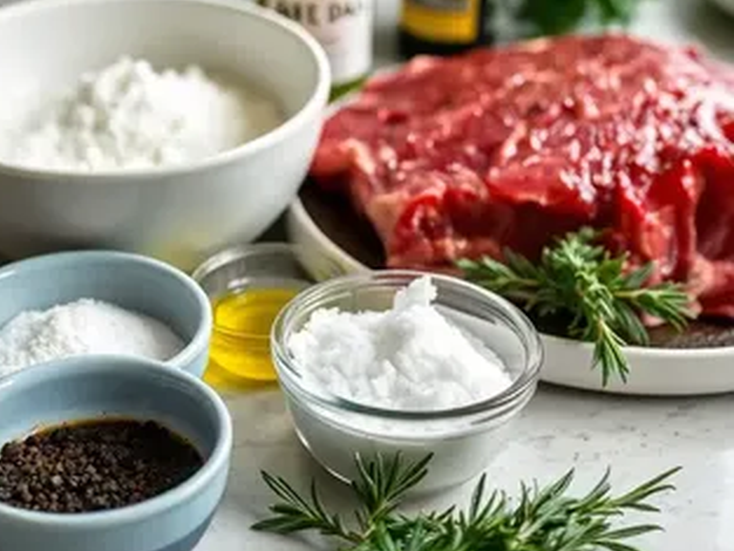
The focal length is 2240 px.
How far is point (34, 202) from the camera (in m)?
1.057
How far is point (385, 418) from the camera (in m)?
0.957
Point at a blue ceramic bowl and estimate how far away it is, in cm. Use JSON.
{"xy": [99, 531], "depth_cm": 90.9}
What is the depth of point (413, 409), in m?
0.971
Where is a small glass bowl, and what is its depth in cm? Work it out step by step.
Position in the image: (411, 427)
Opposite edges: (282, 385), (535, 383)
Size in pixels = sqrt((535 - 282)^2 + (385 - 383)^2) = 253 px
True size: about 11.1 cm
Distance from the camera = focal length * true size / size in pixels = 2240 * 11.1 / 253 = 98.3 cm
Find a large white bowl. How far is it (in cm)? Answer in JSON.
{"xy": [118, 195], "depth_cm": 105.4}
